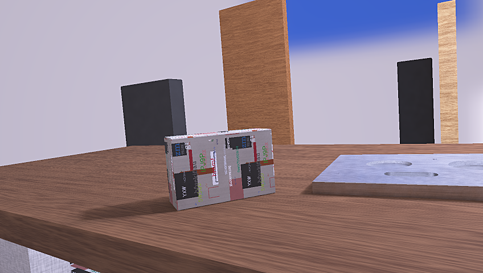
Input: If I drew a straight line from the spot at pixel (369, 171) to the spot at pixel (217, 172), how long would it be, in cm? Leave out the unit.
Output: 15.0
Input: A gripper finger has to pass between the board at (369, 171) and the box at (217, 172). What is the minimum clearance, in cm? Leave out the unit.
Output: 3.4
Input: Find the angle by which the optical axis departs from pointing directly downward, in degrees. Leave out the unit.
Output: 86
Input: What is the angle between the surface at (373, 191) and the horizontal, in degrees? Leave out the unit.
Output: 90
